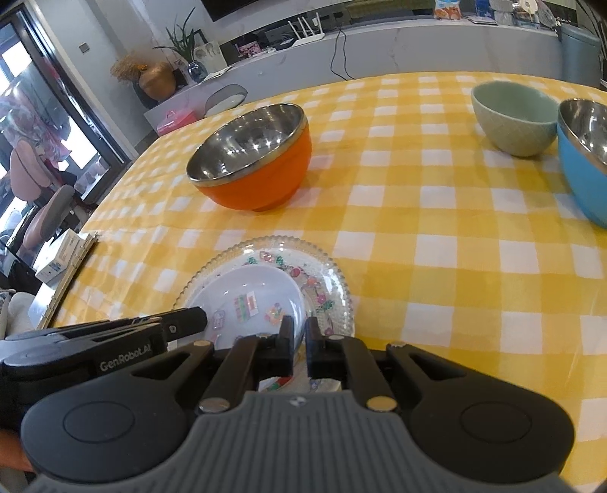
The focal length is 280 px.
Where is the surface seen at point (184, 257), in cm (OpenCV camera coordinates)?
(-12.5, 0.2, 29.3)

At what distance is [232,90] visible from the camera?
1.323m

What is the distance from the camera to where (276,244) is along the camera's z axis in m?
0.201

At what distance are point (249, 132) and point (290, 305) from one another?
0.689ft

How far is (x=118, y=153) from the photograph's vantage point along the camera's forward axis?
224.1cm

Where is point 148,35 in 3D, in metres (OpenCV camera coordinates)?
(-1.270, -1.851, 1.588)

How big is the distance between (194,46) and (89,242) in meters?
2.037

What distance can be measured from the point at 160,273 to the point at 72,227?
186.6 cm

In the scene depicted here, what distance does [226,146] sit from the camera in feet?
0.947

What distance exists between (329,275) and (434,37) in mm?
1566

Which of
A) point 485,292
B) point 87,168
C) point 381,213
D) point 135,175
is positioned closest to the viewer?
point 485,292

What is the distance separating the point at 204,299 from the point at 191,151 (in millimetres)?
403

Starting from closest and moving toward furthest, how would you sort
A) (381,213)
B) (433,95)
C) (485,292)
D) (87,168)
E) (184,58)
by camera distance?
1. (485,292)
2. (381,213)
3. (433,95)
4. (184,58)
5. (87,168)

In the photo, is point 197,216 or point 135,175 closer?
point 197,216

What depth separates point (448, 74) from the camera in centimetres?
34.6

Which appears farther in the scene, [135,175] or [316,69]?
[316,69]

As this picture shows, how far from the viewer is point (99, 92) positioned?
178.6 cm

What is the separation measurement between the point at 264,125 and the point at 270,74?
1615 mm

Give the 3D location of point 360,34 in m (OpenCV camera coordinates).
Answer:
(0.327, -1.182, 1.158)

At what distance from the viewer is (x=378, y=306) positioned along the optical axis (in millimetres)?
182

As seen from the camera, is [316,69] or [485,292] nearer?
[485,292]

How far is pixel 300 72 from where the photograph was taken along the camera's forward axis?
146.8 cm

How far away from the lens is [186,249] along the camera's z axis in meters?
0.299
